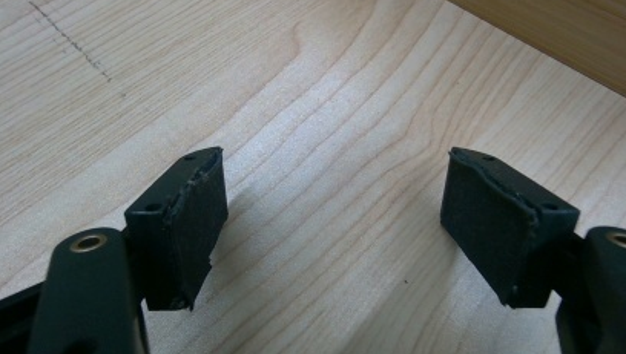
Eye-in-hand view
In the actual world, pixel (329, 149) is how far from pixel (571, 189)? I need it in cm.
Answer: 8.1 cm
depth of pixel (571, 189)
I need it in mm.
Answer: 109 mm
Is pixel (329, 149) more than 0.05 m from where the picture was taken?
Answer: yes
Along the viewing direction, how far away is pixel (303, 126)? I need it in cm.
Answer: 11.8 cm
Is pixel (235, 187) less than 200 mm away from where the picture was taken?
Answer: yes
